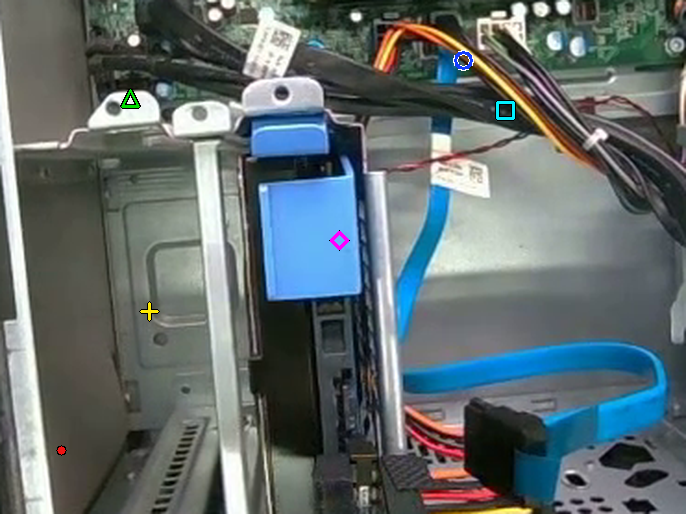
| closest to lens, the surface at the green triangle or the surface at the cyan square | surface at the green triangle |
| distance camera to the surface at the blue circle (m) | 0.26 |
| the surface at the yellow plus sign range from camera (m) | 0.32 |
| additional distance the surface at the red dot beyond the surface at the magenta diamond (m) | 0.06 |
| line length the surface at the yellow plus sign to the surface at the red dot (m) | 0.10 |
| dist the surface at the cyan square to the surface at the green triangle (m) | 0.14 |
